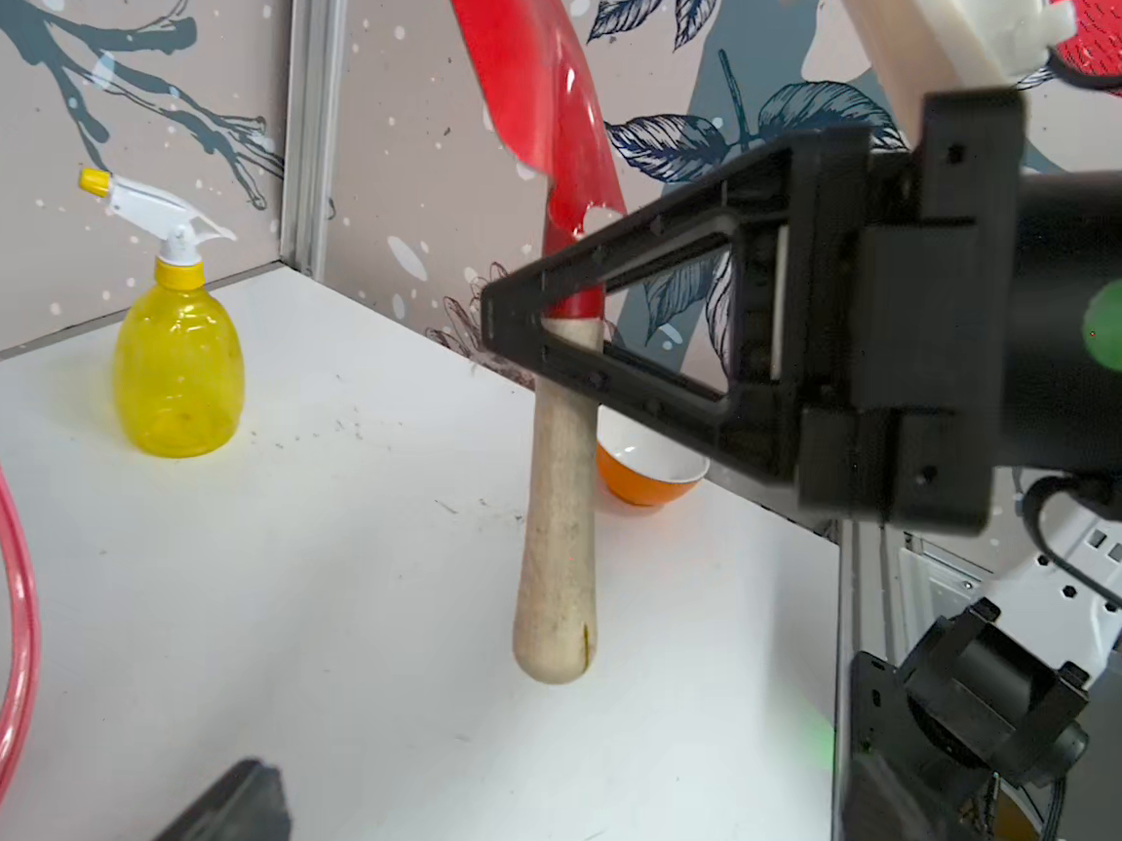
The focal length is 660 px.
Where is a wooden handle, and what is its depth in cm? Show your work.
Position in the image: (557, 634)
Opposite edges: (554, 683), (556, 384)
Apparent size = sqrt((556 - 554)**2 + (683 - 384)**2) = 299 px
True size ~ 6.8 cm
Distance = focal length * true size / apparent size = 660 * 6.8 / 299 = 15.0 cm
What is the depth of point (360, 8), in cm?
72.8
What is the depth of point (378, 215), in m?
0.825
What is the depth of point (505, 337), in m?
0.158
